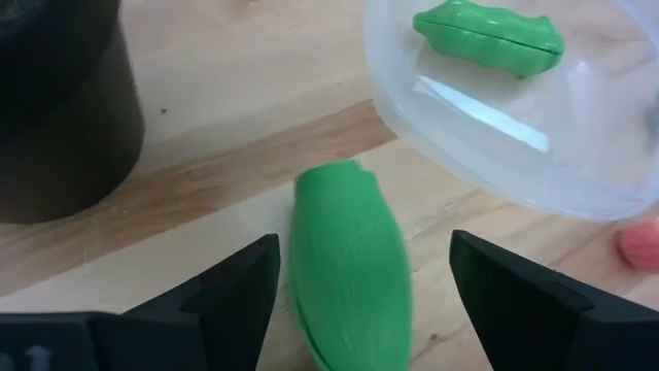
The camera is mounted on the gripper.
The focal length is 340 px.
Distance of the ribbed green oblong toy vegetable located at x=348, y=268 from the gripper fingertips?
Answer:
1 centimeter
